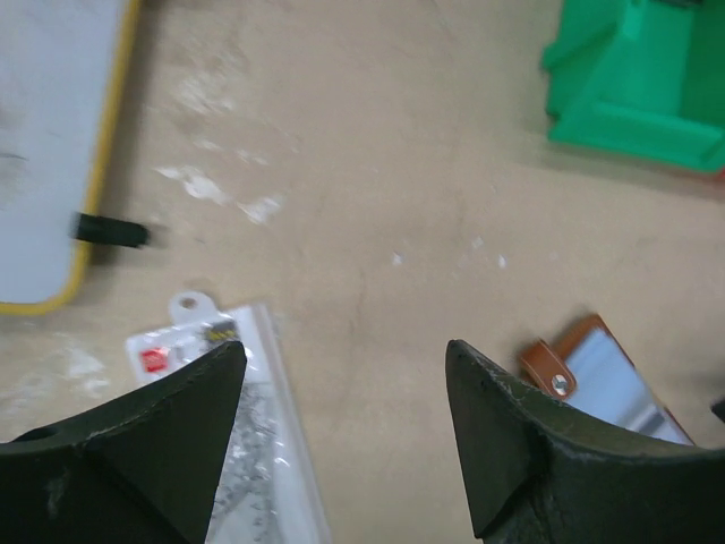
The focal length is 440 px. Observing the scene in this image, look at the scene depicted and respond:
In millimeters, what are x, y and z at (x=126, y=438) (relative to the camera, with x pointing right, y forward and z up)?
(-41, 73, -27)

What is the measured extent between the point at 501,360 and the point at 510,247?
7.6 centimetres

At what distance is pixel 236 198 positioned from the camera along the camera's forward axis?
0.843ft

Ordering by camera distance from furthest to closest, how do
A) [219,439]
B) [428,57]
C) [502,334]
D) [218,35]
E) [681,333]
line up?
[681,333] > [502,334] > [428,57] > [218,35] > [219,439]

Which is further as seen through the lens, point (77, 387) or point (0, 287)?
point (77, 387)

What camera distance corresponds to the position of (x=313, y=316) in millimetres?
271

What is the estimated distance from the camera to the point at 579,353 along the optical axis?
0.292 metres

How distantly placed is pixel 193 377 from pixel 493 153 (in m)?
0.240

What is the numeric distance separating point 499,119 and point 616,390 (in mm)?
201

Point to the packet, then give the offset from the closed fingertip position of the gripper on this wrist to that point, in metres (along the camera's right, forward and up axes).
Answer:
(266, 431), offset (-0.053, 0.118, -0.069)

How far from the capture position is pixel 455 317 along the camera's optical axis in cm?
28.8

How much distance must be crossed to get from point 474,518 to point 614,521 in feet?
0.213

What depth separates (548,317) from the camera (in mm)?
300

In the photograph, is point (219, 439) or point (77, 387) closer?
point (219, 439)

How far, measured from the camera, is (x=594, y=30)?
228 mm

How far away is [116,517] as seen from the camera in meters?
0.071

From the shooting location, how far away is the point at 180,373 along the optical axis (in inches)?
4.28

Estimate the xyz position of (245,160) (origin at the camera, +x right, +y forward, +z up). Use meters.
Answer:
(-0.072, 0.256, 0.067)
